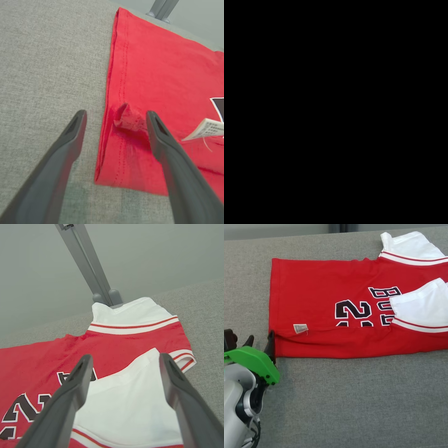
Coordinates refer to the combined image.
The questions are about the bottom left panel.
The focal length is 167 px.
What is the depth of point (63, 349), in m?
0.303
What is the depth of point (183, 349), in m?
0.228
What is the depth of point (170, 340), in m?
0.245
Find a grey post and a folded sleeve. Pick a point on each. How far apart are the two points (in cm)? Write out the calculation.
Grey post: pixel (85, 257), depth ≈ 54.4 cm
Folded sleeve: pixel (126, 407), depth ≈ 20.0 cm
Gap across the image ≈ 38.2 cm
Depth gap = 54.4 - 20.0 = 34.4 cm
Total distance = sqrt(gap across the image^2 + depth gap^2) = sqrt(38.2^2 + 34.4^2) = 51.4 cm
